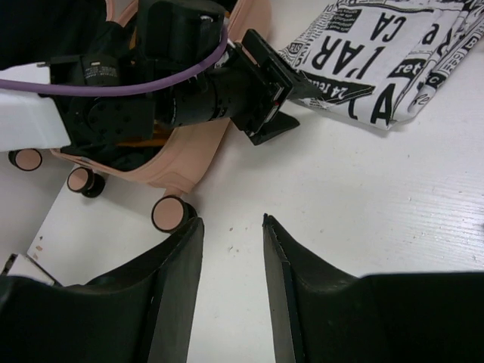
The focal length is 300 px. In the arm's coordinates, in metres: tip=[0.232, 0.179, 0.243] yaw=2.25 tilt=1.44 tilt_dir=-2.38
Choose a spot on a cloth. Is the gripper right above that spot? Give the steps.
Cloth: pixel (379, 57)
Spot straight below the gripper: (346, 295)
Gap right in the picture ≈ 0.102 m
Gap up in the picture ≈ 0.268 m
Picture right, in the arm's axes = (cos(yaw), sin(yaw)) = (cos(2.25), sin(2.25)) = (-0.628, 0.778)
Picture up, in the arm's axes = (-sin(yaw), cos(yaw)) = (-0.778, -0.628)
Move = gap right × picture right + gap up × picture up = 0.102 × (-0.628, 0.778) + 0.268 × (-0.778, -0.628) = (-0.273, -0.089) m
New position = tip + move = (0.232, 0.179) + (-0.273, -0.089) = (-0.041, 0.090) m
Length of the move = √((-0.273)² + (-0.089)²) = 0.287 m
Lined up (within 0.02 m)? 0.287 ≥ 0.02, so no
